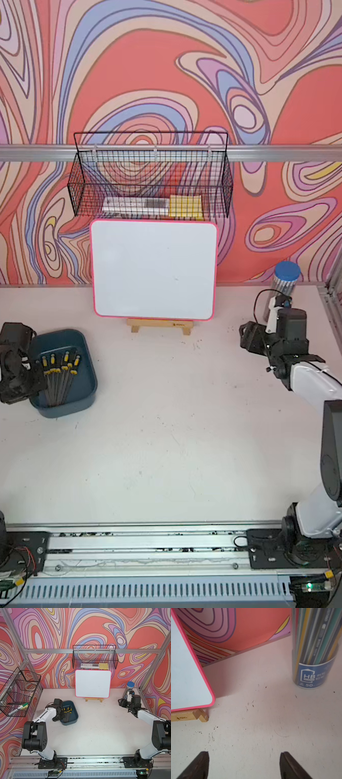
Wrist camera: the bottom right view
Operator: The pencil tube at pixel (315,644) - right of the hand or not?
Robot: Yep.
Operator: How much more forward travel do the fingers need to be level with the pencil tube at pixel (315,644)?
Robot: About 0.10 meters.
